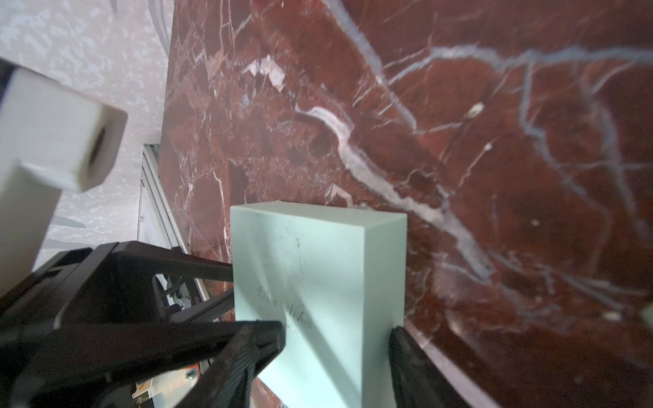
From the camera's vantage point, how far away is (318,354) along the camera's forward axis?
0.311 feet

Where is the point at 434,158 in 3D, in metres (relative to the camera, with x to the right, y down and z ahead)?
(0.046, -0.017, 0.092)

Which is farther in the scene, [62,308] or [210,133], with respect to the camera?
[210,133]

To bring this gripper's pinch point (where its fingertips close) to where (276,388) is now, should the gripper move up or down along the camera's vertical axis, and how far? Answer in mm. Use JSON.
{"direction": "down", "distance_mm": 39}

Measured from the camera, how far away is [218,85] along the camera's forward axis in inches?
8.26

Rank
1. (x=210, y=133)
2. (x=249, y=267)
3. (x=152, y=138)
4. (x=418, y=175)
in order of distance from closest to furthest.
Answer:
(x=418, y=175)
(x=249, y=267)
(x=210, y=133)
(x=152, y=138)

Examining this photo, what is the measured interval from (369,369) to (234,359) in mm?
48

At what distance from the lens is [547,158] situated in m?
0.07

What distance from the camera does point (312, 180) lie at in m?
0.14

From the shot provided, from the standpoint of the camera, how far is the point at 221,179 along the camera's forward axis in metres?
0.22

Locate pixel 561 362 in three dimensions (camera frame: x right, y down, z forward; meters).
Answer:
(0.076, 0.046, 0.072)

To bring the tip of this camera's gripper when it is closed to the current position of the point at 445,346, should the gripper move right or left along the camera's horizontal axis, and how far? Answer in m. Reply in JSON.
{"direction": "right", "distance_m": 0.052}

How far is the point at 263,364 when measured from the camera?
0.10 m

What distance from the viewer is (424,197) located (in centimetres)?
9.5

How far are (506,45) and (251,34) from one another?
16.1cm

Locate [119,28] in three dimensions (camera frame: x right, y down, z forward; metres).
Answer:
(-0.273, -0.226, 0.314)

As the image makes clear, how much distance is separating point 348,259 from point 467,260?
46mm

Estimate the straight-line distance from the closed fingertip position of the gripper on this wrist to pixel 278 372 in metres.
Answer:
0.04

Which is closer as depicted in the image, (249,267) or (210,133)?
(249,267)

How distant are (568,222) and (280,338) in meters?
0.11

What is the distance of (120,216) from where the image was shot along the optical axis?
479 millimetres

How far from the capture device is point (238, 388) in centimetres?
8.0

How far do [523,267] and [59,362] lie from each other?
0.14 meters

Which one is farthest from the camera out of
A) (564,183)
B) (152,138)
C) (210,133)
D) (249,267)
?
(152,138)

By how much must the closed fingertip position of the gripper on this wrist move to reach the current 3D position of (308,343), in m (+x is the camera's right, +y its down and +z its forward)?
(-0.005, 0.004, 0.003)

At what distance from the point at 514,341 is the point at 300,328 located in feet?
0.26
